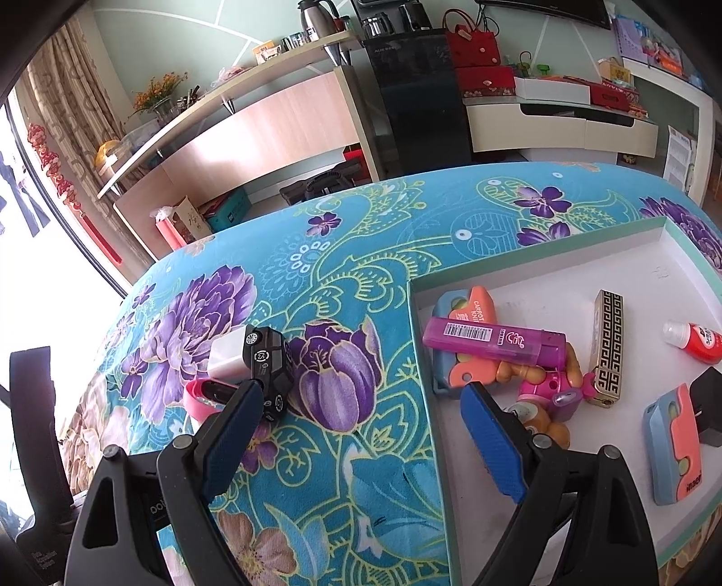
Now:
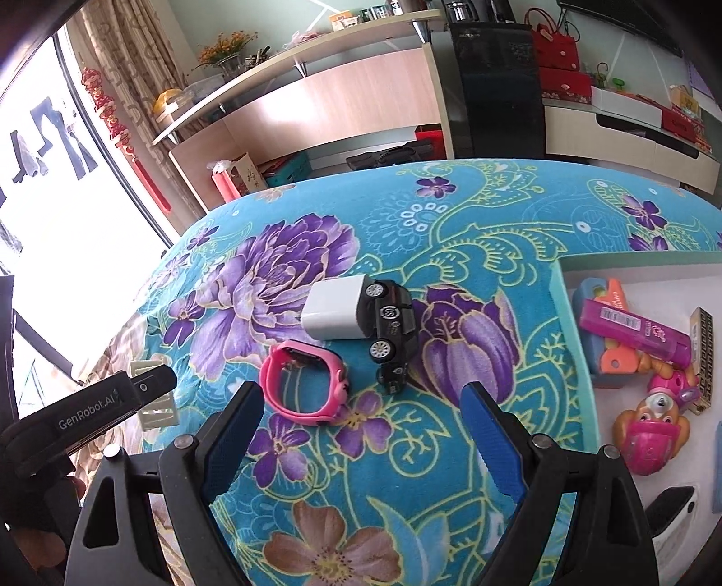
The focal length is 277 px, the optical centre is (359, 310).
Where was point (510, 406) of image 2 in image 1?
[369, 424]
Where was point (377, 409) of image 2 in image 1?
[267, 433]
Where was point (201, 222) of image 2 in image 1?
[143, 280]
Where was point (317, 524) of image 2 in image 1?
[234, 528]
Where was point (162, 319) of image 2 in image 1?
[117, 375]
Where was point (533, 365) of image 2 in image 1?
[394, 384]
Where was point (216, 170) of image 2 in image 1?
[159, 218]
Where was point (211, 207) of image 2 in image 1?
[158, 255]
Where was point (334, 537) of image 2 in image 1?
[247, 537]
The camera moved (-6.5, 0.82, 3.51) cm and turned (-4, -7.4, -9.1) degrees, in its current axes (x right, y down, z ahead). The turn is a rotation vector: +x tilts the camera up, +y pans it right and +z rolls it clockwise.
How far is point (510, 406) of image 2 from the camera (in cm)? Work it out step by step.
Same point in image 1: (369, 424)
Lens distortion: too large to triangulate
Depth ~ 12.8 cm
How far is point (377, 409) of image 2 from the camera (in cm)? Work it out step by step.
Same point in image 1: (267, 433)
Lens distortion: too large to triangulate
Depth ~ 15.3 cm
